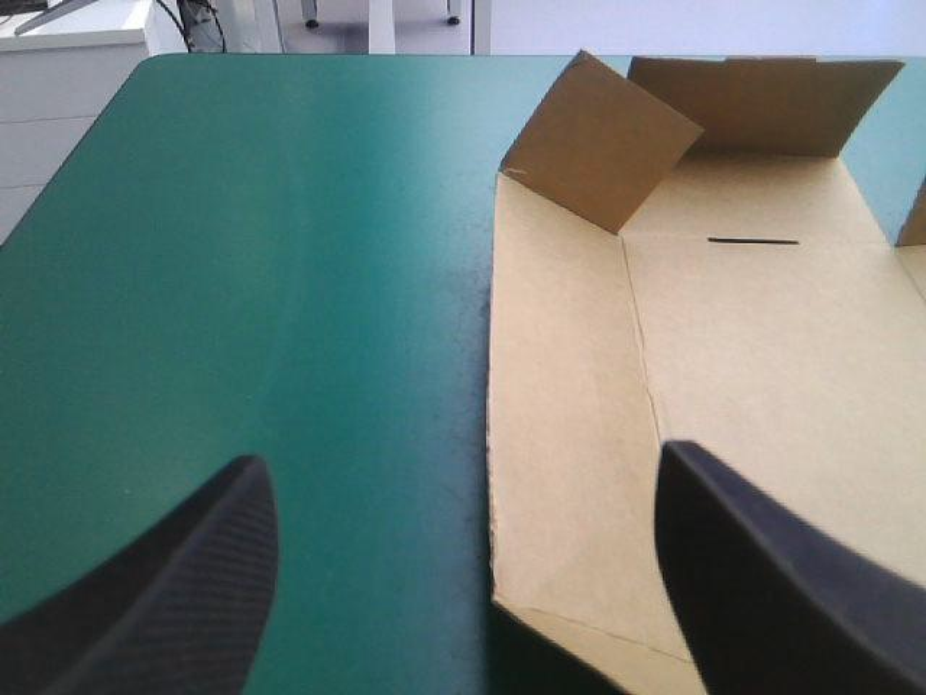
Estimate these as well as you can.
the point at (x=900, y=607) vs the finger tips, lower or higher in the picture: lower
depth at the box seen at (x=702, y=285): 18 inches
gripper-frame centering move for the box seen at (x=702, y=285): right: 6 inches and down: 3 inches
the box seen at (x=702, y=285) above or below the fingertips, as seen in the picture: above
